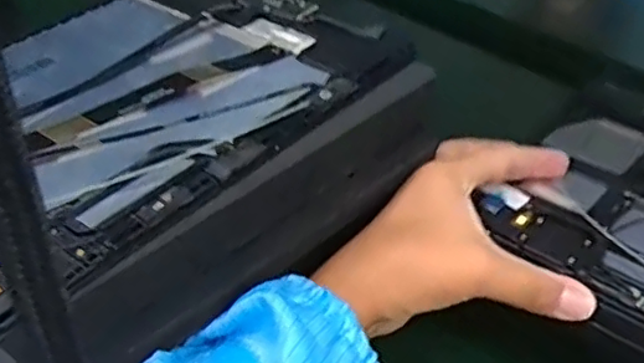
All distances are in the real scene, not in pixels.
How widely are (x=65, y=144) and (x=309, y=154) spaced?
92mm

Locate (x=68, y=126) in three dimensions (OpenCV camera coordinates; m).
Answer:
(-0.098, -0.022, 0.270)

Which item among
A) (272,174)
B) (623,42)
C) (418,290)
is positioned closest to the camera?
(272,174)

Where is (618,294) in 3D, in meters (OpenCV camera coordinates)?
(0.116, 0.045, 0.296)

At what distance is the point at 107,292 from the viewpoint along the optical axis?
0.708 ft

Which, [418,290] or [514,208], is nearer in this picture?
[418,290]

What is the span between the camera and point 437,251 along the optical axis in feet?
0.951

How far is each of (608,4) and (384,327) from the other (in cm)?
125.2

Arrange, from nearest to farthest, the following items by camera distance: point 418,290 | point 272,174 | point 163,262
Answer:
point 163,262 → point 272,174 → point 418,290

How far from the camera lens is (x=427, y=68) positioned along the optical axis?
1.050 ft

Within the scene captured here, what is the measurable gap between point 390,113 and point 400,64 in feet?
0.088

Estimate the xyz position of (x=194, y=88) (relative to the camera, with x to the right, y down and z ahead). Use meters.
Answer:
(-0.053, -0.039, 0.296)

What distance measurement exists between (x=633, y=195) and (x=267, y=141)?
0.179 metres

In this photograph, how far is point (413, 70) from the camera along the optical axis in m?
0.317

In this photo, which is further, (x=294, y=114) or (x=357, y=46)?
(x=357, y=46)

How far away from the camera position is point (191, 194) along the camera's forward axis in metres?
0.240

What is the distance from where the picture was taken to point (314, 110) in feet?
0.941

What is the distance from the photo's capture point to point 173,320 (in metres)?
0.251

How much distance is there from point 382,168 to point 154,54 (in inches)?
4.53

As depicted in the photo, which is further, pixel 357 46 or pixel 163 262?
pixel 357 46

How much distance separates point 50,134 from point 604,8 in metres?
1.324

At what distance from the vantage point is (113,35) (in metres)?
0.328

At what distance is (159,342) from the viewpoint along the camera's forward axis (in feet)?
0.821
